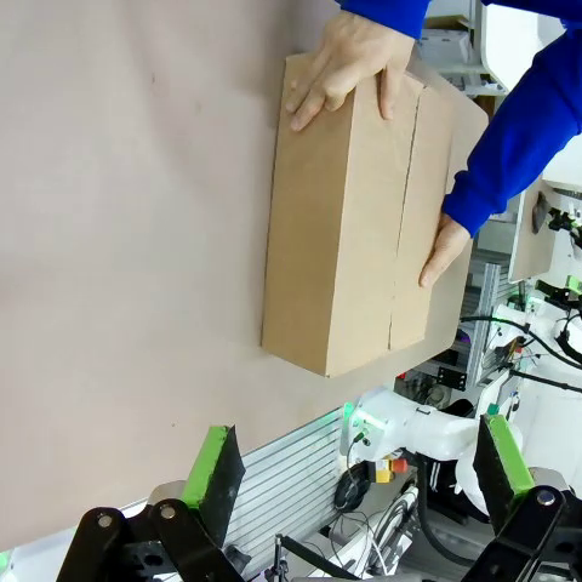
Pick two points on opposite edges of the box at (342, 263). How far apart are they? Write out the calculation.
True size ≈ 28.8 cm
Endpoints: (315, 371), (380, 114)
Size in pixels = √((380 − 315)² + (371 − 114)²) = 265 px
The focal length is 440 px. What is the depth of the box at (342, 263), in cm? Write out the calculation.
Distance from the camera = focal length × true size ÷ size in pixels = 440 × 28.8 ÷ 265 = 47.8 cm
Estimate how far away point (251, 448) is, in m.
0.557
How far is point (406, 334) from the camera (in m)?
0.607
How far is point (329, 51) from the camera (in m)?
0.381
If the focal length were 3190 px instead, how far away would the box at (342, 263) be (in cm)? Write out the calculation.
Distance from the camera = focal length × true size ÷ size in pixels = 3190 × 28.8 ÷ 265 = 346.7 cm
